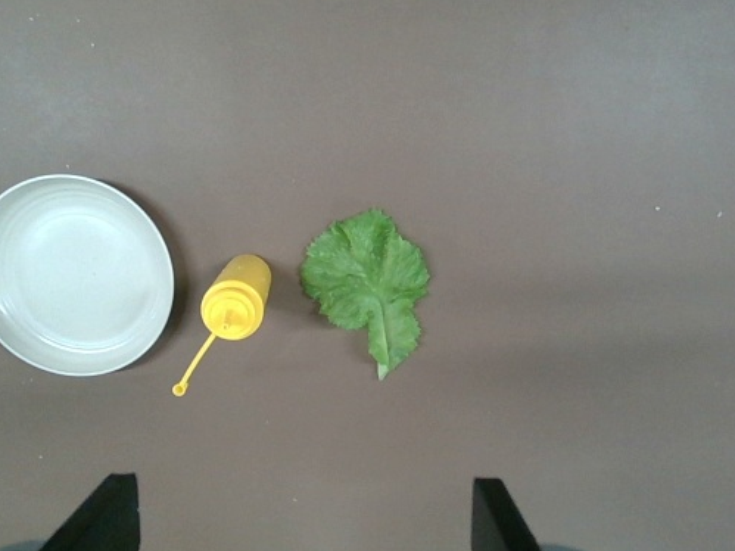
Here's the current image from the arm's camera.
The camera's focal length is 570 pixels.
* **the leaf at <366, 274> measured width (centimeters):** 14
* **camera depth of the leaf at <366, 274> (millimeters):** 547
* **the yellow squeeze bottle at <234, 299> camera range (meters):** 0.43
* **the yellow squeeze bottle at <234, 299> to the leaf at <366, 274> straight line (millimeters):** 157
